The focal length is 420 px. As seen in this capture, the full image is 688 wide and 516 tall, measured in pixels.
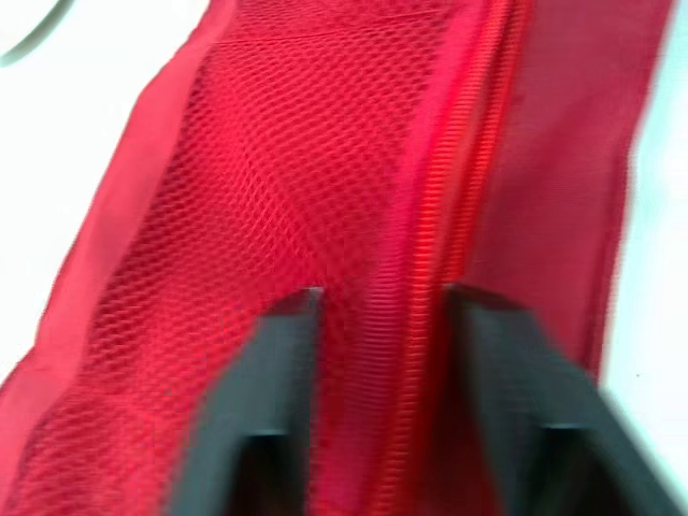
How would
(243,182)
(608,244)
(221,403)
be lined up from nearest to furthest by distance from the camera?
(221,403)
(608,244)
(243,182)

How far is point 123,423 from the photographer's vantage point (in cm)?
11.0

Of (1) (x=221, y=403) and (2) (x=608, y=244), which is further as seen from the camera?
(2) (x=608, y=244)

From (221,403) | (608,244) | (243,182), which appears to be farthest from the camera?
(243,182)

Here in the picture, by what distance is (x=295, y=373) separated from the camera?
6.7cm

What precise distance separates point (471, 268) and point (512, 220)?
0.016 metres

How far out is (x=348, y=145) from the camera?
0.111m

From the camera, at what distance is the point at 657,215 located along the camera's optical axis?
102 millimetres

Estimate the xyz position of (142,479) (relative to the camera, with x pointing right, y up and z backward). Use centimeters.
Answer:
(-4.9, -5.3, -10.1)

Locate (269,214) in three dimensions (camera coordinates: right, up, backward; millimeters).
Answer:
(-21, 13, -119)

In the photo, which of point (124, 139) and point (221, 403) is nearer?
point (221, 403)

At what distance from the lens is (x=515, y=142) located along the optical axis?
10.5 centimetres

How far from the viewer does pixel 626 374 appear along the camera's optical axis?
0.093 meters

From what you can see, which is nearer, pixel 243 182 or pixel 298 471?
pixel 298 471

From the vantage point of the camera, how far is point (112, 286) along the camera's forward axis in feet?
0.405

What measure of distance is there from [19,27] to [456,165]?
324mm

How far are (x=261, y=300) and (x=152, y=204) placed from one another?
5.2 cm

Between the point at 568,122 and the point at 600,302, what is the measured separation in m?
0.047

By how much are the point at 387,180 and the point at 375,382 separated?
1.86 inches

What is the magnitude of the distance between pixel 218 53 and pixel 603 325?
0.141 metres

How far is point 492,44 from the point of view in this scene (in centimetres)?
10.5

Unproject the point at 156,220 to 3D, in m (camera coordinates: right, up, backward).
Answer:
(-0.058, 0.012, -0.129)

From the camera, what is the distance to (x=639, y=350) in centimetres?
9.3
